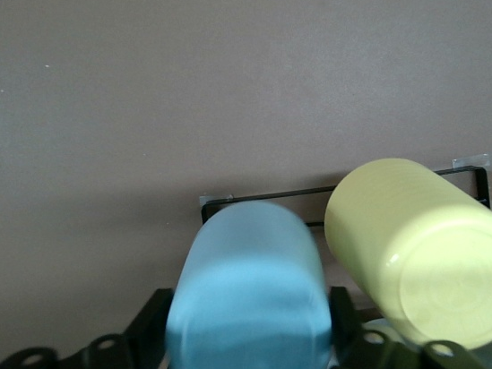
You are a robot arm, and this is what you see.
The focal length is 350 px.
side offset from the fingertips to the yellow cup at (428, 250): 0.068 meters to the right.
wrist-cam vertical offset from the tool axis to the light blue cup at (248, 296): 0.023 meters up.
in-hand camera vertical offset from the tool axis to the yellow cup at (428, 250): 0.035 meters up.
